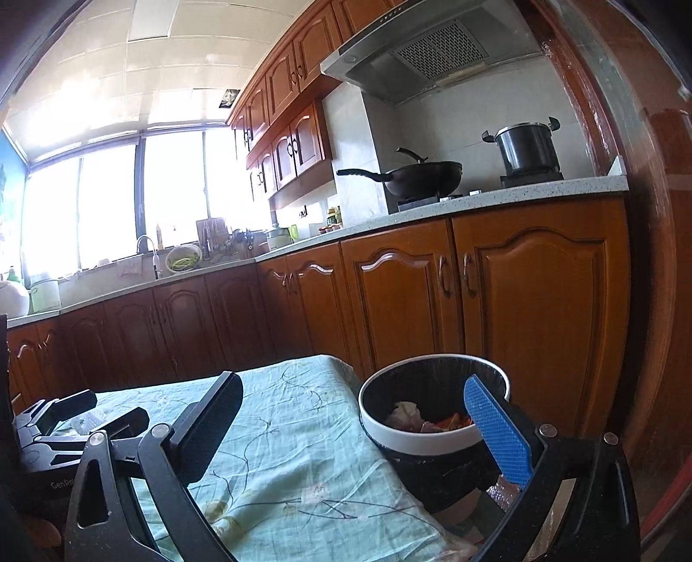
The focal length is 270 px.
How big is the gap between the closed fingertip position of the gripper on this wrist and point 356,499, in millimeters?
159

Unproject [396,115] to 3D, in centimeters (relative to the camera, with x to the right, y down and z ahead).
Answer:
(23.7, -96.6, 116.2)

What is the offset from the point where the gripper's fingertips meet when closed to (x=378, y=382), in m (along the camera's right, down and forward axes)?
(0.038, 0.089, 0.249)

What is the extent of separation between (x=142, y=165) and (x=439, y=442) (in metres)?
2.662

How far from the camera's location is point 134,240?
1.606 meters

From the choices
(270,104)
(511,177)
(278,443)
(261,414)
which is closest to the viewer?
(278,443)

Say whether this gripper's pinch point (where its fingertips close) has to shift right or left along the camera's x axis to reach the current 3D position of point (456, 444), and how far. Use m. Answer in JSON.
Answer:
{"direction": "right", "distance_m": 0.102}

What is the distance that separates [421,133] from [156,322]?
1776 millimetres

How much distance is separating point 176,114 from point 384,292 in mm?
2474

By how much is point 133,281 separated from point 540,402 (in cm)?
234.4

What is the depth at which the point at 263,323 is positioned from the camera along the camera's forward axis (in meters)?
1.672

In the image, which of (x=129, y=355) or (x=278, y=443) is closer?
(x=278, y=443)

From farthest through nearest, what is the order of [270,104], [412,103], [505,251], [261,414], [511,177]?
[270,104] → [412,103] → [511,177] → [505,251] → [261,414]

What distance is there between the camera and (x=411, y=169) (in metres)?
0.822

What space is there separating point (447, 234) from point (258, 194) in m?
1.907

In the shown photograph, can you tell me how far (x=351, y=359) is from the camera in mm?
1083

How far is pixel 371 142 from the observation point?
1.083 m

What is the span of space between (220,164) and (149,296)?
1.485 metres

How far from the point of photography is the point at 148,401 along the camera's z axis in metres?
0.414

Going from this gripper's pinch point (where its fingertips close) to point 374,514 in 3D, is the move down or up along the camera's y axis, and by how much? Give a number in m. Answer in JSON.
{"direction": "down", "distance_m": 0.147}

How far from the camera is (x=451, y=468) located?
0.223m

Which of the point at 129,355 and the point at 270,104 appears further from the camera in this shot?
the point at 270,104

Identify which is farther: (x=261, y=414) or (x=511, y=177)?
(x=511, y=177)

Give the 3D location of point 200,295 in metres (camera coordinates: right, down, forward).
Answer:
(-0.908, -0.012, 1.417)

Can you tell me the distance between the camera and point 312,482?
0.218m

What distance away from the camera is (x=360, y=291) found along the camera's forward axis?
3.081 ft

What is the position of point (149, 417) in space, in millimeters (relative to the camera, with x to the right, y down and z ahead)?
(-380, 227, 356)
